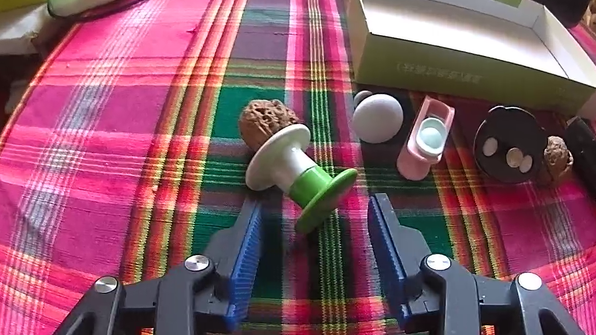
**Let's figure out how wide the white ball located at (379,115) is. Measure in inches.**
About 1.0 in, judging by the image.

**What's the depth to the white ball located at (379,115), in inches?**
5.8 in, roughly.

